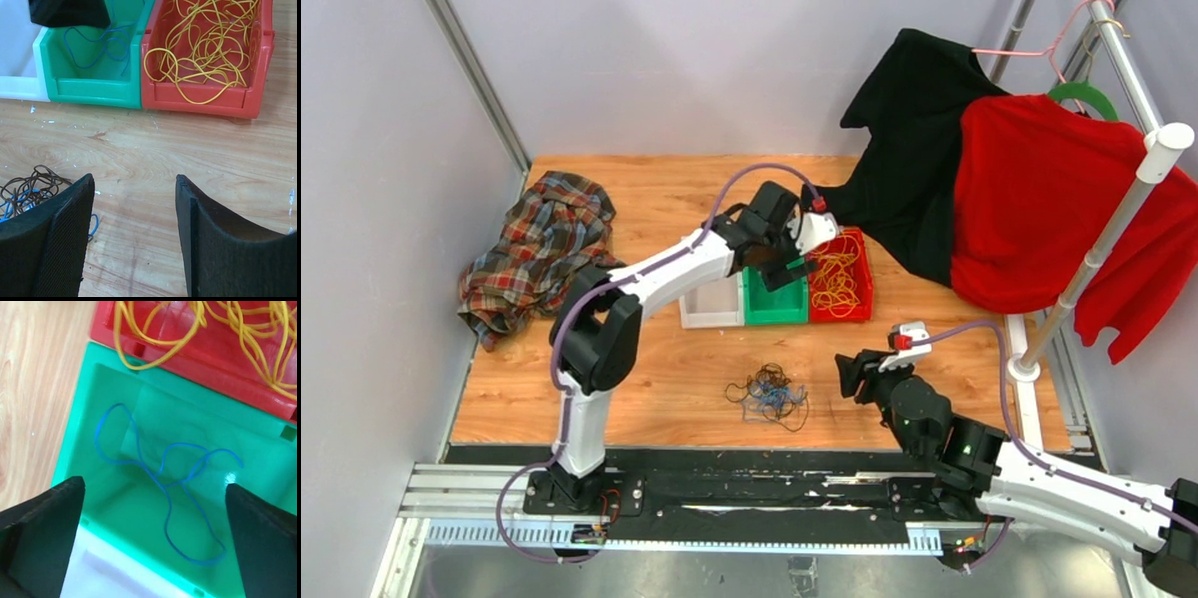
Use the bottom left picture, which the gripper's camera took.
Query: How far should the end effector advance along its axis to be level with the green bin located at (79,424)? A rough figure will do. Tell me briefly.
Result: Estimated 43 mm.
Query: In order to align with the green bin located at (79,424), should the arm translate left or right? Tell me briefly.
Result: Hmm, left.
